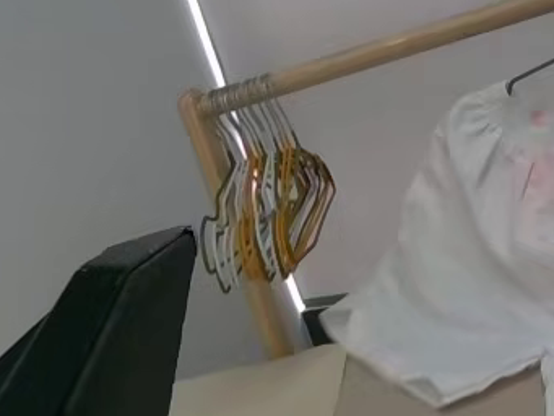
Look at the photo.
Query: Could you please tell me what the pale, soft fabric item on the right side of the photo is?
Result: It is a white piece of clothing on a hanger.
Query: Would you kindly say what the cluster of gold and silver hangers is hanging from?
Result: The cluster is hanging from the wooden rod, near its left end.
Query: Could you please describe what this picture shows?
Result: A tilted view of a wooden clothes rack holding a bunch of empty hangers and a white garment, with a dark gripper part in the lower left corner.
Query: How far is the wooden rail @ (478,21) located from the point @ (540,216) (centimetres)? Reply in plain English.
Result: approx 26.6 centimetres
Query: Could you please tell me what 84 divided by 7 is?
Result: 84 divided by 7 is 12.
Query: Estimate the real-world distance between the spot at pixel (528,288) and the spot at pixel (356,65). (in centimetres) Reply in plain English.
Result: Estimated: 34.4 centimetres.
